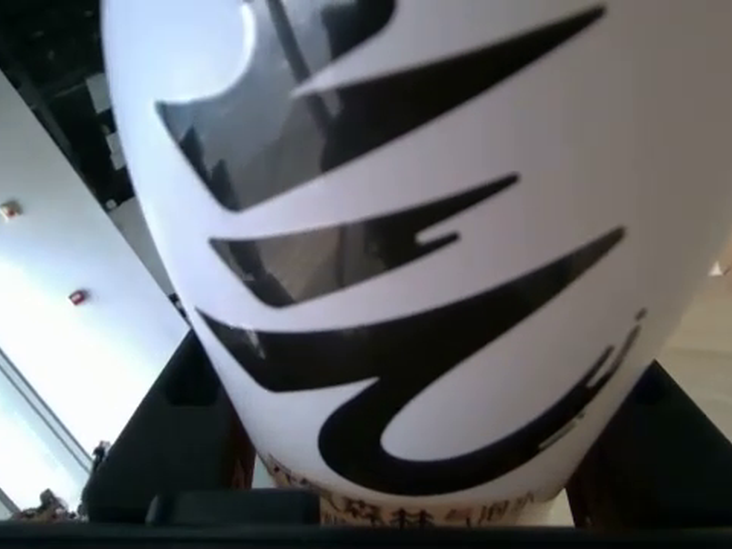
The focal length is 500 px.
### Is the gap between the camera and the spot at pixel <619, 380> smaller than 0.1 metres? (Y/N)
Y

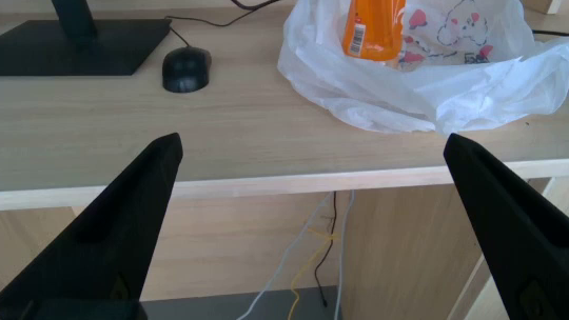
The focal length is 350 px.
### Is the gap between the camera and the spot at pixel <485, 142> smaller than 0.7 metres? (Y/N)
Y

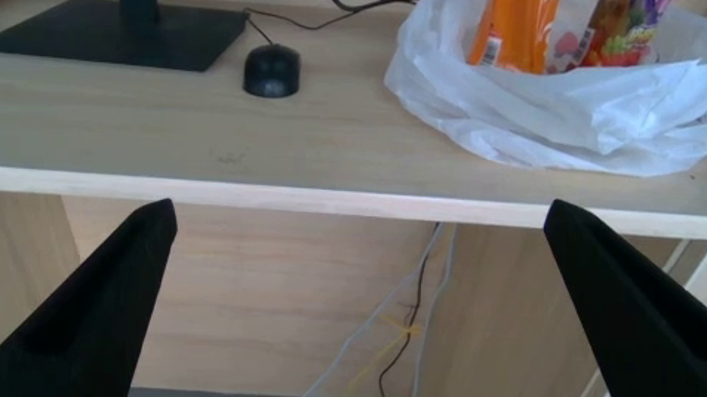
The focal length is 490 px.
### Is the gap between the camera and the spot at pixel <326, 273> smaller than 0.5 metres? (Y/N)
N

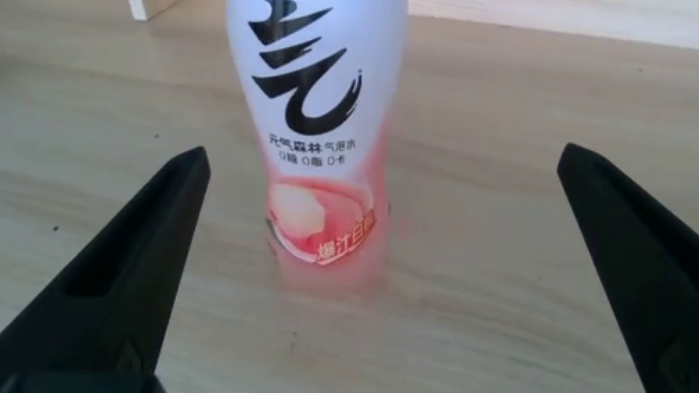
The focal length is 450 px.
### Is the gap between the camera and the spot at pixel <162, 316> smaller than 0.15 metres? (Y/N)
Y

